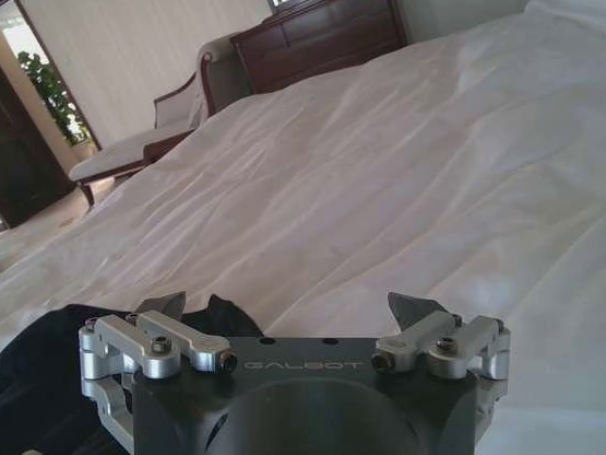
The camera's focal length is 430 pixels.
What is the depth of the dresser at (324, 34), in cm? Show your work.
Physical size ≈ 111.1 cm
Endpoints: (244, 66), (398, 5)
Apparent size = √((398 − 244)² + (66 − 5)²) = 166 px
Distance = focal length × physical size / apparent size = 430 × 111.1 / 166 = 287.8 cm
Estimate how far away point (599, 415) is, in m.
0.23
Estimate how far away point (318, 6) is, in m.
2.76
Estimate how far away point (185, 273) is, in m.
0.56
